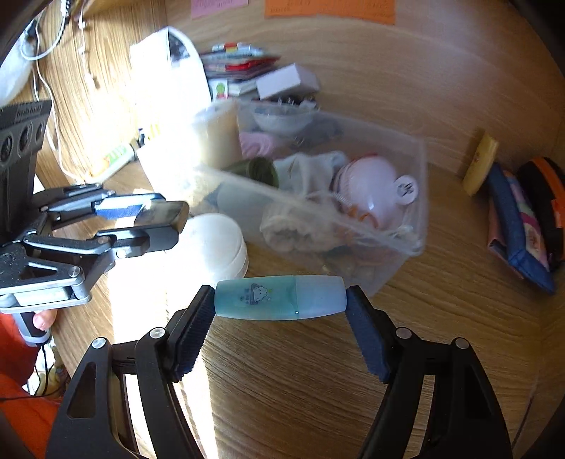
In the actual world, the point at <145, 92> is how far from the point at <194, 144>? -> Looks like 236 millimeters.
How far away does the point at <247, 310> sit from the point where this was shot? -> The depth is 108 millimeters.
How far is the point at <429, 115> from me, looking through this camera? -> Approximately 239 millimeters.
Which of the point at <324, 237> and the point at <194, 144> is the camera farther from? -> I'd go with the point at <194, 144>.
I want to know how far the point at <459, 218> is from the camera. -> Somewhere near 211 millimeters.
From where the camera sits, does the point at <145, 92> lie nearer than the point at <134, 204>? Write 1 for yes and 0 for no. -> 0
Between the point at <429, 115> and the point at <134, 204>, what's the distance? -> It comes to 390 millimeters.
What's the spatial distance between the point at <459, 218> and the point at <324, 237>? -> They're about 218 millimeters apart.
